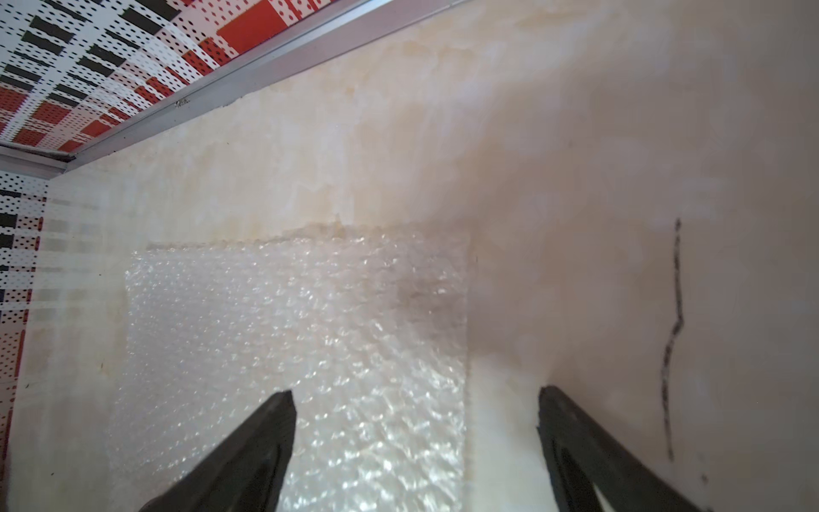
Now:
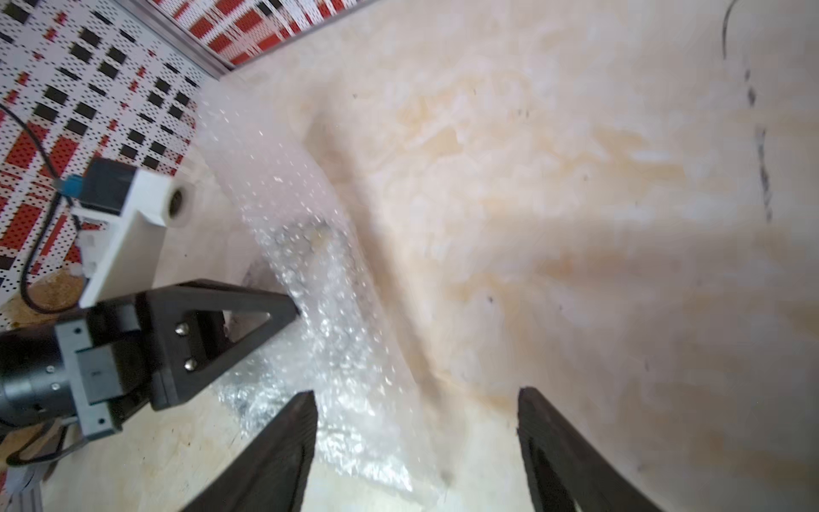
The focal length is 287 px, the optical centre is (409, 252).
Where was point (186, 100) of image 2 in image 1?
[13, 220]
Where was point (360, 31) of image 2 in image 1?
[188, 149]
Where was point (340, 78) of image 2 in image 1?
[175, 228]
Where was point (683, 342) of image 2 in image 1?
out of view
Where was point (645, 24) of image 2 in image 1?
[543, 292]
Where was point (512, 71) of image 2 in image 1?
[370, 313]
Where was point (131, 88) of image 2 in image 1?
out of view
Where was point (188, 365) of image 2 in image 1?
out of view
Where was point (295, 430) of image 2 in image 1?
on the gripper
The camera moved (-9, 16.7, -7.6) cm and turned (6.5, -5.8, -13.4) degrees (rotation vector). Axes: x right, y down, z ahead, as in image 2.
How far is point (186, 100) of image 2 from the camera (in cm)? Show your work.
Match in image 1: (13, 220)
Lens distortion: small, but non-square pixels can throw off triangulation
Depth by eye ≈ 60.6 cm
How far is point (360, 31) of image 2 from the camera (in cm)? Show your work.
Match in image 1: (188, 149)
Lens distortion: small, but non-square pixels can throw off triangulation
Depth by eye ≈ 37.0 cm
